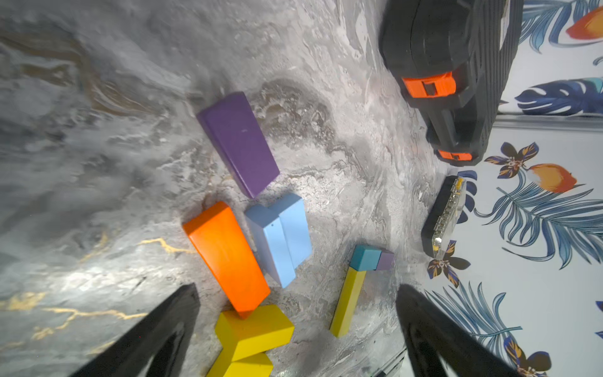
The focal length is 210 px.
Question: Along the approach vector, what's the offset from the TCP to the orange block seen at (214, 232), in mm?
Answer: 42

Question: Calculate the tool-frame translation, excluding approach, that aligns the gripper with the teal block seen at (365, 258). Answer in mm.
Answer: right 95 / down 136

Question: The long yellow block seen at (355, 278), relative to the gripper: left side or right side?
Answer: right

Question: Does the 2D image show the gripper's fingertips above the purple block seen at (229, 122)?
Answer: no

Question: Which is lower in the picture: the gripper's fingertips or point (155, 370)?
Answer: point (155, 370)

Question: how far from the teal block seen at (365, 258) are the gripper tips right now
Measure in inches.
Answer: 8.9

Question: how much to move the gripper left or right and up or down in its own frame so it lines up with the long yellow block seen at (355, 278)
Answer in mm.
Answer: right 79 / down 155

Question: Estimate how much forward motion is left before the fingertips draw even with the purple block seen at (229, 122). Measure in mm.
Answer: 63

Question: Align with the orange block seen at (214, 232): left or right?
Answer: left

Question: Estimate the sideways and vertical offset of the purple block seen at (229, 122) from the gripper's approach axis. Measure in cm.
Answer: left 4.0 / up 6.0

